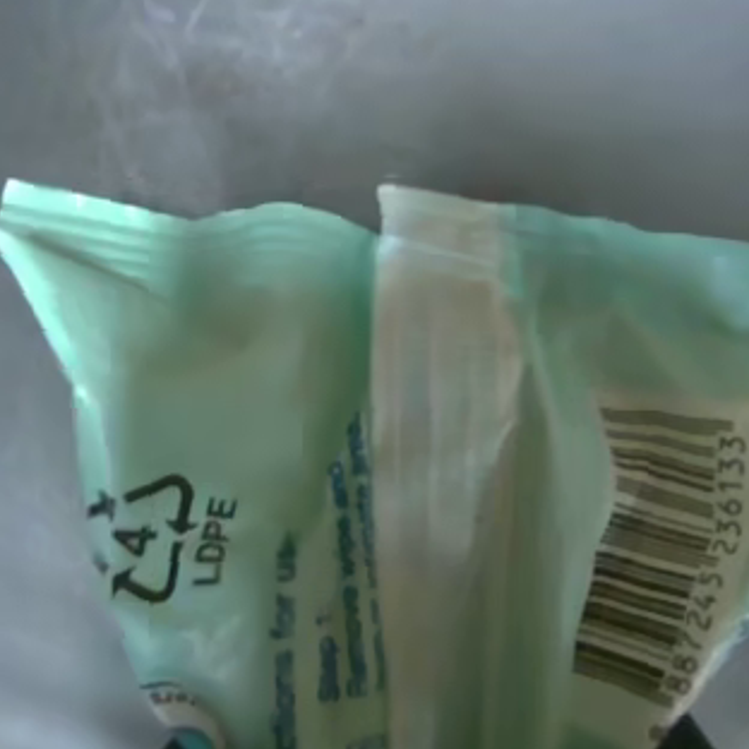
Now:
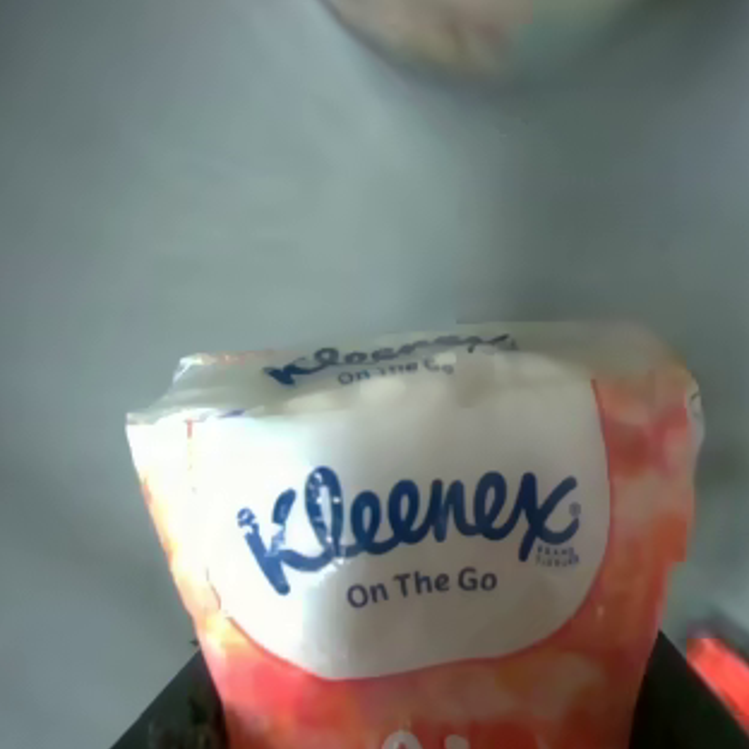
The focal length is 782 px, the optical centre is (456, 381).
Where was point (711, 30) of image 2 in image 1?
out of view
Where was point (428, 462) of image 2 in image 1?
moved
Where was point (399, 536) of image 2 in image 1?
moved
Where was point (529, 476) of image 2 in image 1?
moved
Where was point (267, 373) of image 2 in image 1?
moved
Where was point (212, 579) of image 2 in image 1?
moved
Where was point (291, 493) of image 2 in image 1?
moved
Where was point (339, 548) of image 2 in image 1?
moved
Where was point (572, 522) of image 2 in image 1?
moved
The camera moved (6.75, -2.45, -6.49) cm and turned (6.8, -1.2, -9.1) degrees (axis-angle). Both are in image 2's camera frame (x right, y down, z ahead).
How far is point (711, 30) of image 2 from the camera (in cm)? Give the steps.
In image 1: out of view, so can't triangulate
Depth by eye: about 14.5 cm
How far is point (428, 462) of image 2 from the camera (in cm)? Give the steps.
In image 1: it moved, so can't triangulate
Depth by eye: about 6.8 cm
